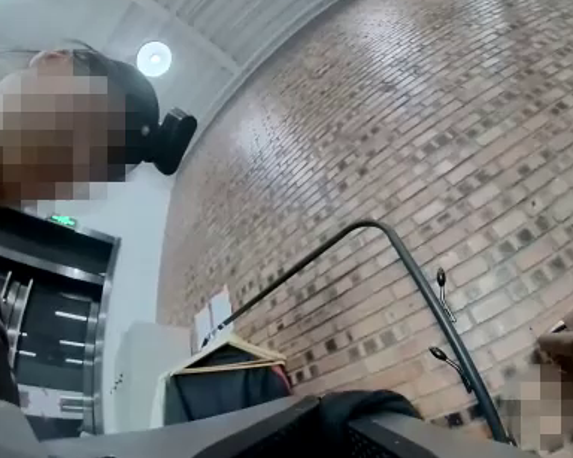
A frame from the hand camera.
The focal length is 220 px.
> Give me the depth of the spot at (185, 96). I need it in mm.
The spot at (185, 96) has a depth from the camera of 3769 mm.
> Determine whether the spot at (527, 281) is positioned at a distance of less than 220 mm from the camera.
No.
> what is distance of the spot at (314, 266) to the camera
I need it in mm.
Relative to the camera, the spot at (314, 266) sits at a depth of 958 mm.
